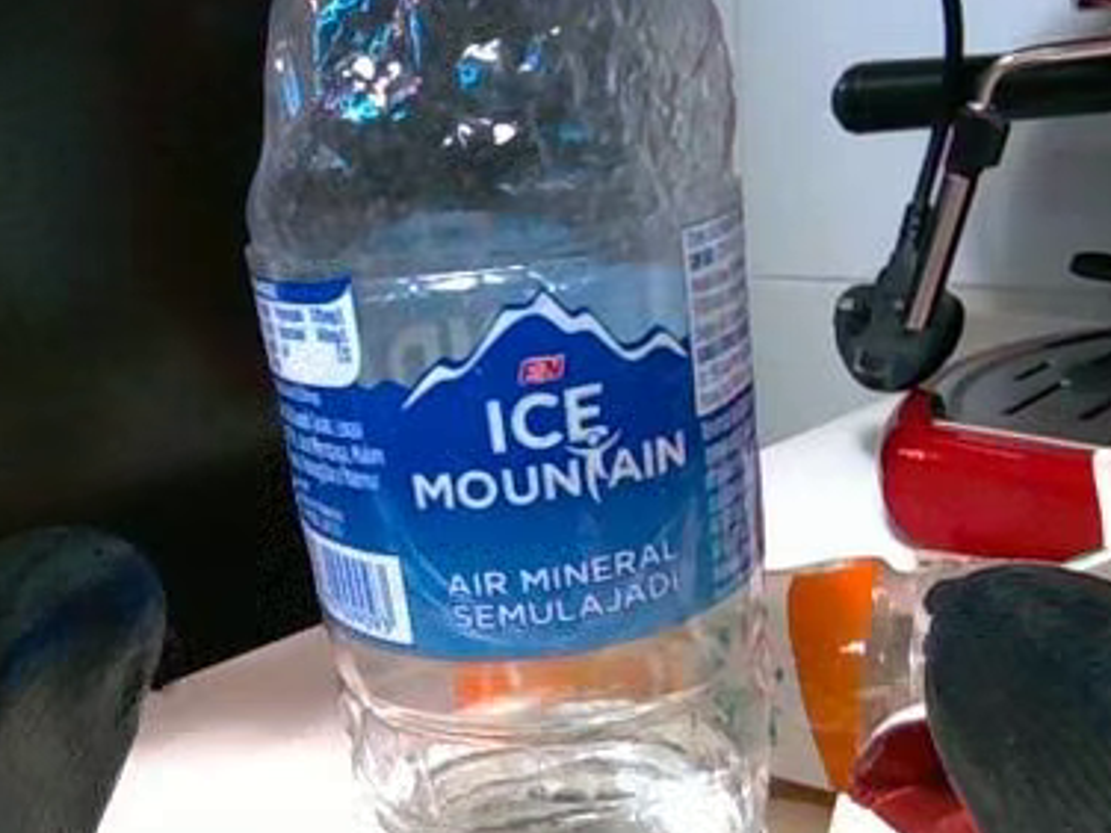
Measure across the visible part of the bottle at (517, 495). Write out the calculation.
Real size: about 5.6 cm
Endpoints: (300, 510), (757, 479)
Size in pixels = sqrt((757 - 300)^2 + (510 - 479)^2) = 458 px
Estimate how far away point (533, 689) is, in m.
0.139
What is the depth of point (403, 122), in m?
0.124
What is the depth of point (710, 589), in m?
0.144
